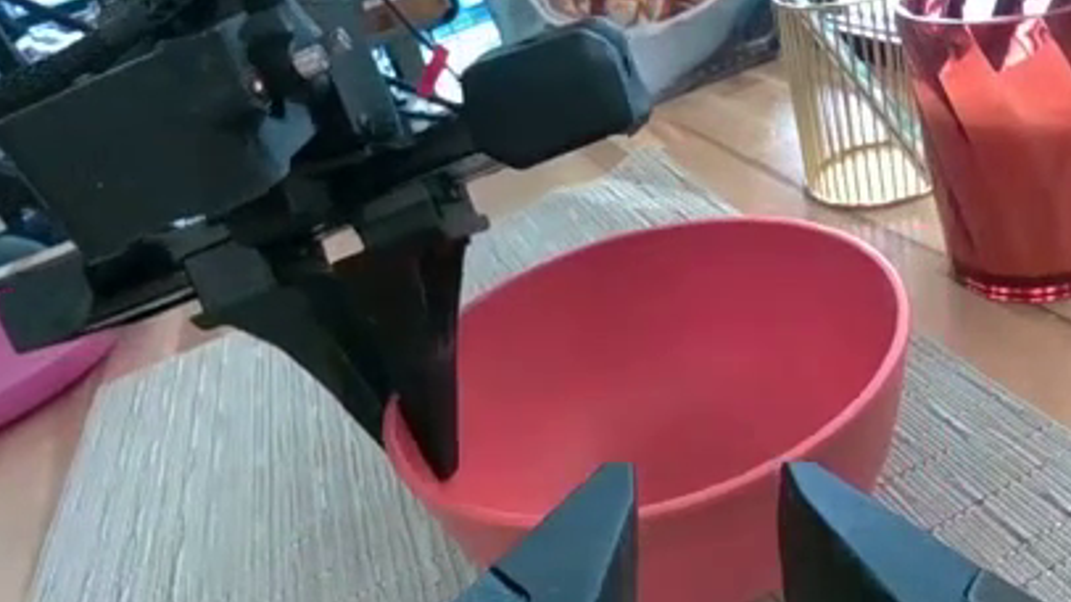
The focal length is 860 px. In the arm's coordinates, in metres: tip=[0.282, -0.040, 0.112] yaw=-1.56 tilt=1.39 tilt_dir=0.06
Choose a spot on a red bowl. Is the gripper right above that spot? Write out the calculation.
Red bowl: at (676, 394)
Where the gripper would land: below the image
Gap right in the image ≈ -0.027 m
Gap up in the image ≈ 0.175 m
Image right, in the arm's axes = (cos(yaw), sin(yaw)) = (cos(-1.56), sin(-1.56)) = (0.011, -1.000)
Image up, in the arm's axes = (-sin(yaw), cos(yaw)) = (1.000, 0.011)
Move = gap right × image right + gap up × image up = -0.027 × (0.011, -1.000) + 0.175 × (1.000, 0.011) = (0.175, 0.029) m
New position = tip + move = (0.282, -0.040) + (0.175, 0.029) = (0.457, -0.011) m
Distance to move = √(0.175² + 0.029²) = 0.177 m
Lined up (within 0.02 m)? 0.177 ≥ 0.02, so no
